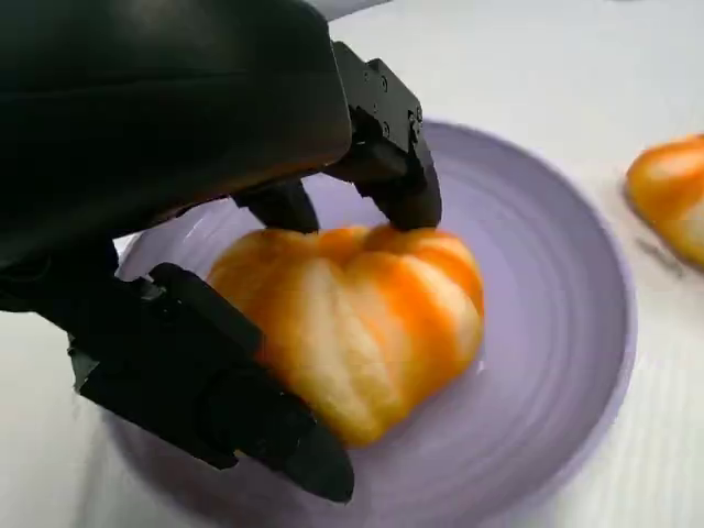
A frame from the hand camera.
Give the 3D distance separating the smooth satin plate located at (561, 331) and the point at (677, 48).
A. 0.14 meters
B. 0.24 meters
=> B
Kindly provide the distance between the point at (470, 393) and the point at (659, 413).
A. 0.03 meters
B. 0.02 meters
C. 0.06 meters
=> C
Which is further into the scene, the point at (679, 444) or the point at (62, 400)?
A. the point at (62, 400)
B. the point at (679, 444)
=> A
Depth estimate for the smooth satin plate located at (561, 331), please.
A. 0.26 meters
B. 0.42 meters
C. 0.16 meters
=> C
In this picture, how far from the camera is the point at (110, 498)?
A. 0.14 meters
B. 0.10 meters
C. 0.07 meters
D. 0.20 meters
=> A
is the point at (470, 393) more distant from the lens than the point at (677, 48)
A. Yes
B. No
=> B
